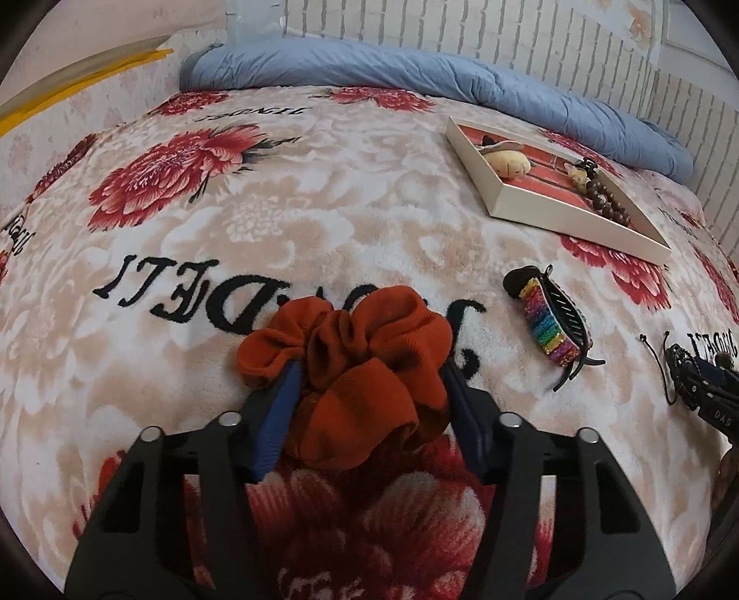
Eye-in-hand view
the blue quilt at pixel (416,74) depth (from camera) ... 62.0 cm.
the orange scrunchie at pixel (356,365) depth ... 10.1 cm.
estimated 3D distance, the orange scrunchie at pixel (356,365) to the bed at pixel (324,222) ... 13.7 cm.
the surface at (575,494) or the bed at pixel (324,222) farther away ... The bed at pixel (324,222).
the surface at (333,317) camera range ... 11.1 cm.
spatial distance the surface at (385,500) to the blue quilt at pixel (416,74) ... 88.5 cm.
depth reading for the surface at (385,500) ... 9.3 cm.
the surface at (155,159) vs the surface at (355,357) farther ... The surface at (155,159).
